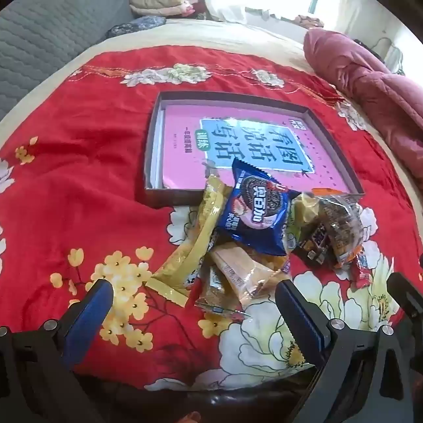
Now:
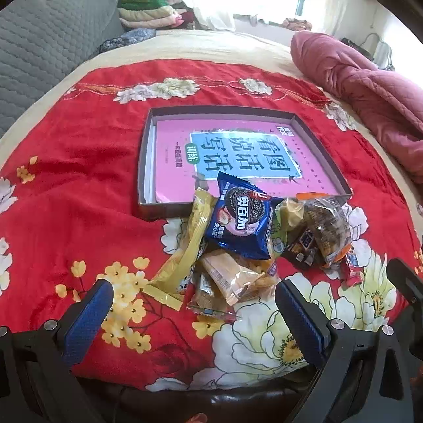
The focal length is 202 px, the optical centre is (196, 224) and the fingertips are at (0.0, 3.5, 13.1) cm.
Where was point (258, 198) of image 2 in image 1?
[275, 189]
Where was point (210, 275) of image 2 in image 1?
[220, 270]
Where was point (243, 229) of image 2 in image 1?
[259, 221]
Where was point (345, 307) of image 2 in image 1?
[353, 309]
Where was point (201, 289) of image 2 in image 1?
[211, 285]
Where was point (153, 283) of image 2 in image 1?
[157, 276]
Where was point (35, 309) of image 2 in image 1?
[28, 299]
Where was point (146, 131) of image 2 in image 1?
[154, 115]
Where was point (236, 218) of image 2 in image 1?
[252, 209]
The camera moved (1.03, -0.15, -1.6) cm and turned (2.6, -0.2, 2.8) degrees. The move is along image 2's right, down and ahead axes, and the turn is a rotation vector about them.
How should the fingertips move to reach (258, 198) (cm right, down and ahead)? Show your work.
Same point in image 1: (275, 189)
Lens distortion: too large to triangulate
Depth by eye ≈ 18.0 cm
Right of the camera ≈ 5.8 cm
Down from the camera ≈ -2.4 cm
From the fingertips = (right, down, depth) - fingertips = (5.8, -2.4, 18.0) - (0.0, 3.5, 13.1) = (5.8, -5.9, 4.9) cm
Between the fingers? no
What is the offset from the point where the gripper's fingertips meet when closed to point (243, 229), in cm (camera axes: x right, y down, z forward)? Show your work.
Same point in image 1: (259, 221)
Lens distortion: small
Without the rotation = (259, 221) rotated by (-2.6, 0.2, -2.8) degrees = (260, 227)
Parallax in x = 260 - 243 = 17 px
Pixels from centre = 260 - 196 = 64 px
Depth = (focal length * move right - pixels from centre * move ahead) / parallax = (202 * 1.03 - 64 * (-1.6)) / 17 = (208.06 - (-102.4)) / 17 = 310.46 / 17 = 18.3 cm
Right of the camera = (x - centre x) * depth / focal length = (243 - 196) * 18.3 / 202 = 4.3 cm
Down from the camera = (y - centre y) * depth / focal length = (229 - 224) * 18.3 / 202 = 0.5 cm
From the fingertips = (right, down, depth) - fingertips = (4.3, 0.5, 18.3) - (0.0, 3.5, 13.1) = (4.3, -3.0, 5.2) cm
Between the fingers? no
